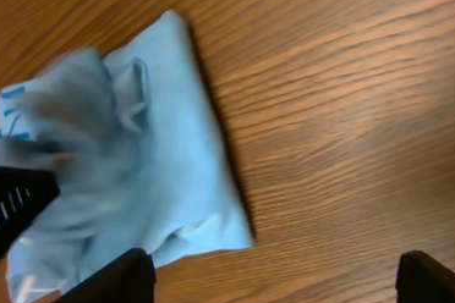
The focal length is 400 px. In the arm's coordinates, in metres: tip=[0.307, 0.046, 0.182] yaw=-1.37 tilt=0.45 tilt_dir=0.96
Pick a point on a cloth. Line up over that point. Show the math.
Cloth: pixel (108, 121)
Spot straight below the gripper: (362, 148)
Gap right in the image ≈ -0.192 m
Gap up in the image ≈ 0.013 m
Image right, in the arm's axes = (cos(yaw), sin(yaw)) = (cos(-1.37), sin(-1.37)) = (0.199, -0.980)
Image up, in the arm's axes = (-sin(yaw), cos(yaw)) = (0.980, 0.199)
Move = gap right × image right + gap up × image up = -0.192 × (0.199, -0.980) + 0.013 × (0.980, 0.199) = (-0.025, 0.191) m
Target = tip + move = (0.307, 0.046) + (-0.025, 0.191) = (0.282, 0.237) m
Length of the move = √((-0.025)² + 0.191²) = 0.193 m
Lined up before the move (within 0.02 m)? 0.193 ≥ 0.02, so no
